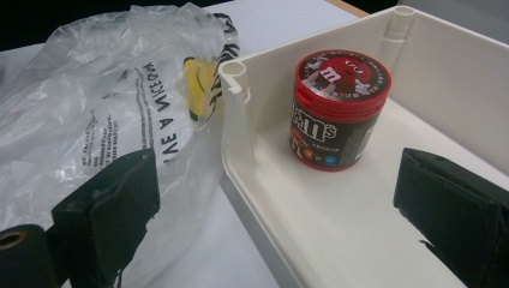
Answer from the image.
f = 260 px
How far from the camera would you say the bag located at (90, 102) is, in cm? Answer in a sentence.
The bag located at (90, 102) has a depth from the camera of 24.9 cm.
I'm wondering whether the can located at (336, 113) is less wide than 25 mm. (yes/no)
no
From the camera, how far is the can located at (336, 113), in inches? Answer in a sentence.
From where the picture was taken, the can located at (336, 113) is about 6.5 in away.
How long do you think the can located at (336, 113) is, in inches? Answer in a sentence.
The estimated length of the can located at (336, 113) is 3.6 in.
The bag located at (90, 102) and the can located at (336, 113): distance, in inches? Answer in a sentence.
The actual distance between the bag located at (90, 102) and the can located at (336, 113) is close to 8.9 in.
